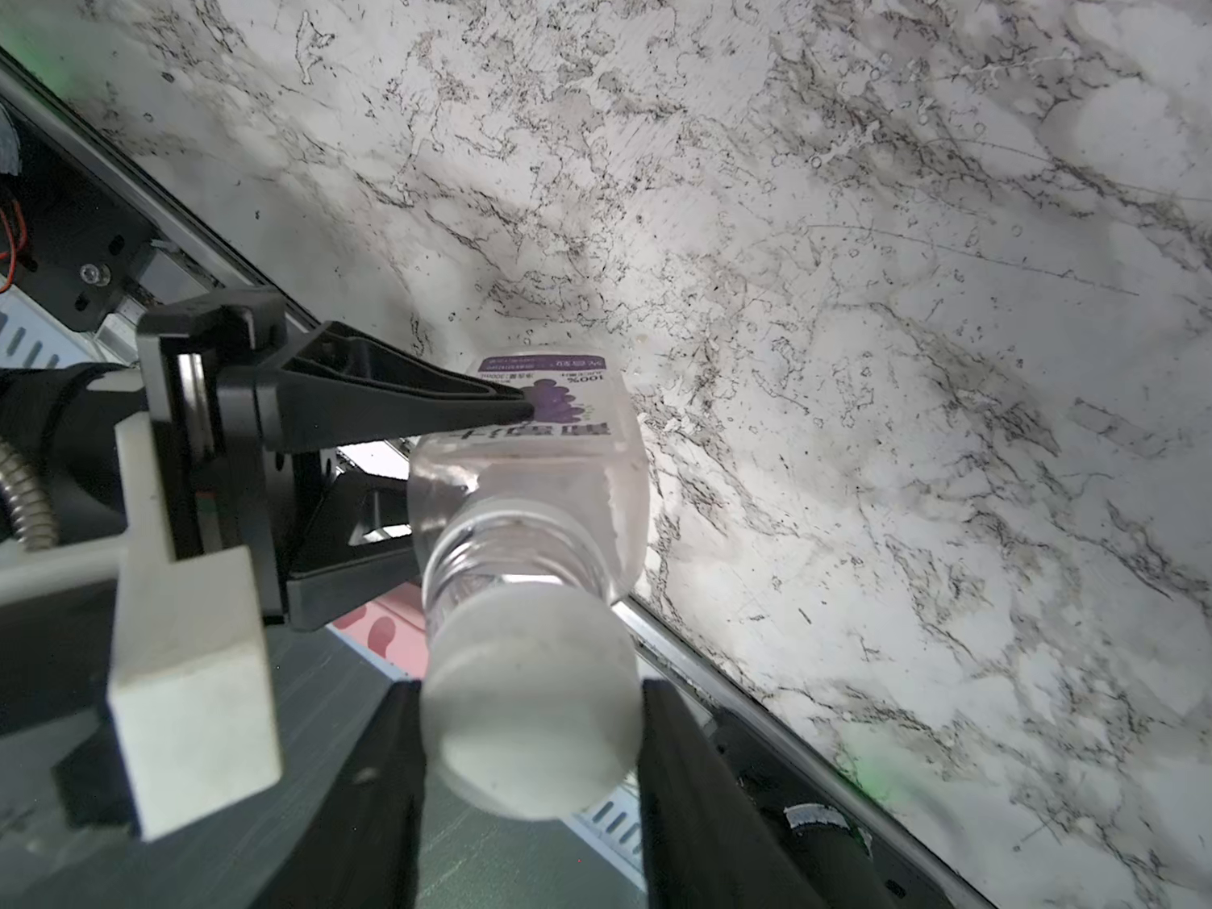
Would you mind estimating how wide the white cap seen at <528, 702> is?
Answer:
~3.5 cm
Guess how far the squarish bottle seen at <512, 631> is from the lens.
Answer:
~8.6 cm
